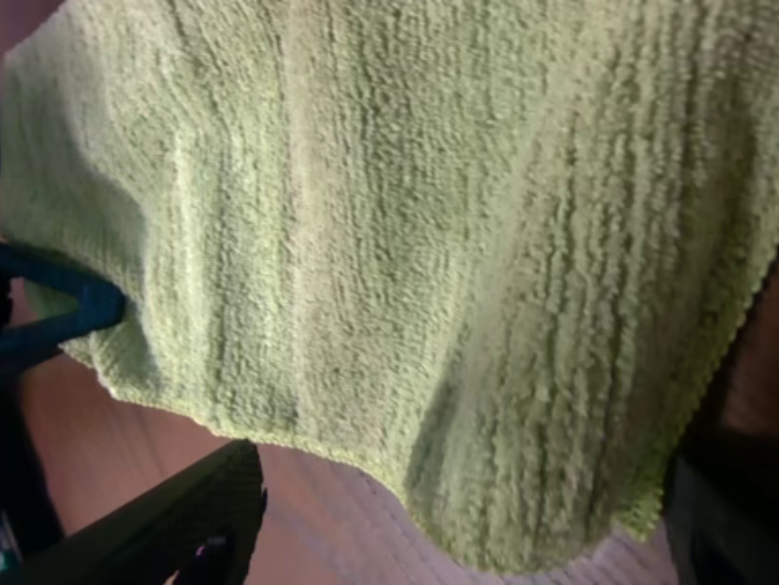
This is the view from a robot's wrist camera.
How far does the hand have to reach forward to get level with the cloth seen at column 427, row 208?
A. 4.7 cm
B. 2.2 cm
A
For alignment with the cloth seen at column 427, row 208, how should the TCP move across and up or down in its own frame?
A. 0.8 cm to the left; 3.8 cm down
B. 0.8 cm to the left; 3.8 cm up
B
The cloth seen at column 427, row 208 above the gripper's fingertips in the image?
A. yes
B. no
A
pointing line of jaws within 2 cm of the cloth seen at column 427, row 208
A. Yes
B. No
B
